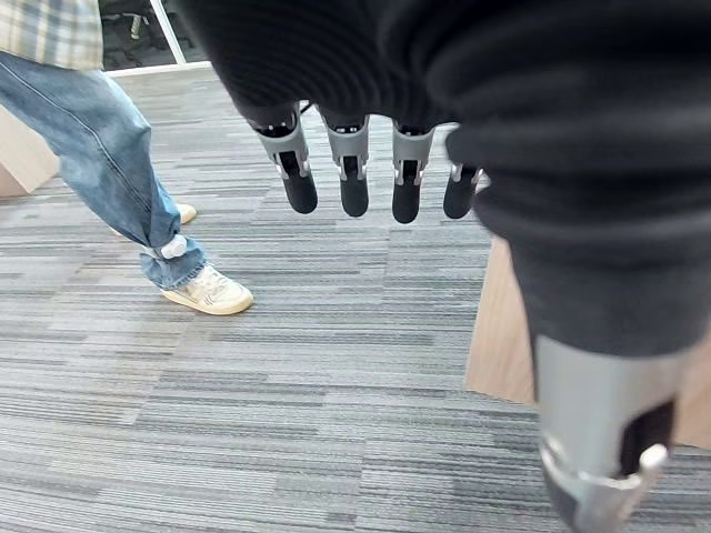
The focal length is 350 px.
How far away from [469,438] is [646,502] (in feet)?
0.755

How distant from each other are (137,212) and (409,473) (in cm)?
66.6

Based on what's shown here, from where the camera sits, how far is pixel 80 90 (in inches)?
20.55

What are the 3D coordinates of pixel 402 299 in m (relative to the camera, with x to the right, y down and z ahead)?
(0.083, 0.027, 0.733)

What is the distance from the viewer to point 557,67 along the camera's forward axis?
0.047 m

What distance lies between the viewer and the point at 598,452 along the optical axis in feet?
0.247

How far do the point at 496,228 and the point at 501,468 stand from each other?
52.2 centimetres

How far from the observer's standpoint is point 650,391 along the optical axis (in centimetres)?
6.7

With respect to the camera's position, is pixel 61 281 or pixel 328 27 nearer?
pixel 328 27

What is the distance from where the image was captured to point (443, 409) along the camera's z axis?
0.549m

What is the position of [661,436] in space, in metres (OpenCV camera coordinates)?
(0.063, 0.032, 0.074)

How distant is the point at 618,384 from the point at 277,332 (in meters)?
0.689

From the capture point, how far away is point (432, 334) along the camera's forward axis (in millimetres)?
658

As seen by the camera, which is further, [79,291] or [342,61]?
[79,291]

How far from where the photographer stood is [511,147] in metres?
0.056

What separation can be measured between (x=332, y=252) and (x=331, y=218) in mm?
134

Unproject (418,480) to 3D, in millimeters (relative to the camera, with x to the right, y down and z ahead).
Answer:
(77, 273, 491)

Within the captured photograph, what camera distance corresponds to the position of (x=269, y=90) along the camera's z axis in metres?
0.081

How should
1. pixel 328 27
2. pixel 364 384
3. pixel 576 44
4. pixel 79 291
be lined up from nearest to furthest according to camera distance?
1. pixel 576 44
2. pixel 328 27
3. pixel 364 384
4. pixel 79 291

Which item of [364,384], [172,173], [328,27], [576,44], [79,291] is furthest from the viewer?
[172,173]

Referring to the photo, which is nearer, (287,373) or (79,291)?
(287,373)

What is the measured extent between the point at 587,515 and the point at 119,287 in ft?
3.386

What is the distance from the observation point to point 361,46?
0.224 ft
